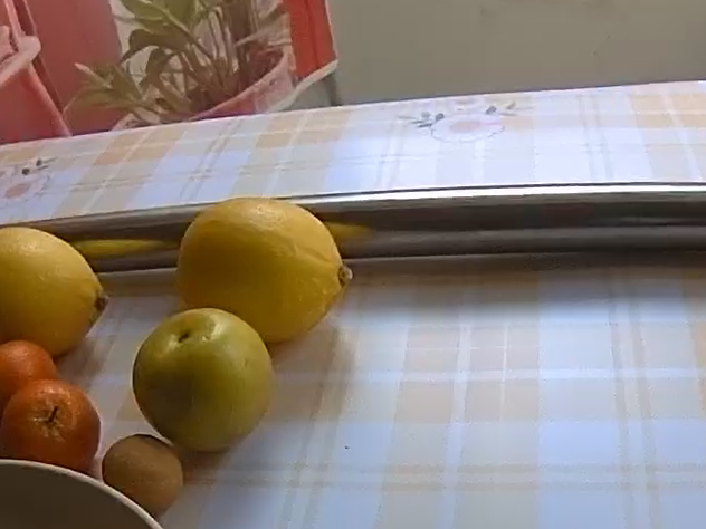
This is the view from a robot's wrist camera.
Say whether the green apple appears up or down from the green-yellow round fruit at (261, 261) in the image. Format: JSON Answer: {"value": "down"}
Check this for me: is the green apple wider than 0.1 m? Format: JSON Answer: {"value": false}
